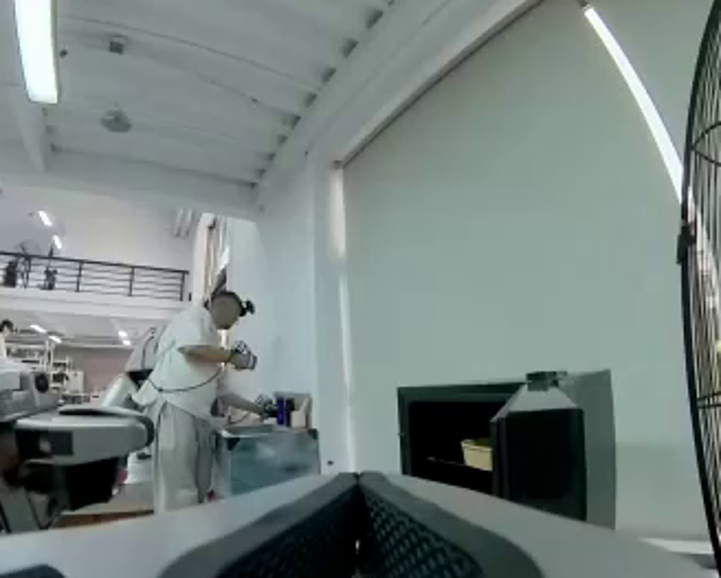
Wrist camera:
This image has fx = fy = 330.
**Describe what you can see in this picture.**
A person in a white top and light trousers stands at a small table in a bright, high-ceilinged room, with a black open-fronted box holding a yellowish object to the right and part of a black wire fan guard at the edge.

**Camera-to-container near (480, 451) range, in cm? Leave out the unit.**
59

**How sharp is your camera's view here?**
Somewhat soft, with little fine detail.

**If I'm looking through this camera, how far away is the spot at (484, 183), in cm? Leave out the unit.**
135

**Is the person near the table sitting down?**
No, they're standing.

